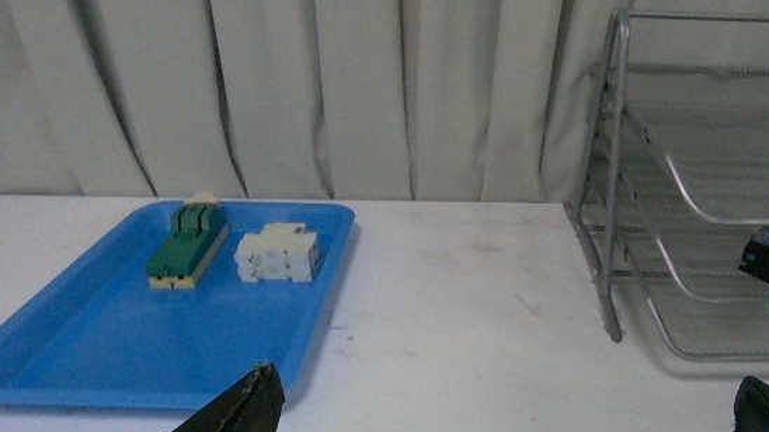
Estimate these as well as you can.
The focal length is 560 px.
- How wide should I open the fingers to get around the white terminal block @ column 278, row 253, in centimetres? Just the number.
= 8.4
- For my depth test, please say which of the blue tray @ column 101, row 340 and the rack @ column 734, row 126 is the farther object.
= rack
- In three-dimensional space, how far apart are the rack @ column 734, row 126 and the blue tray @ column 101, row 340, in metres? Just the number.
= 0.727
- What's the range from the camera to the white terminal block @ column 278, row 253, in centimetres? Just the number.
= 57.6
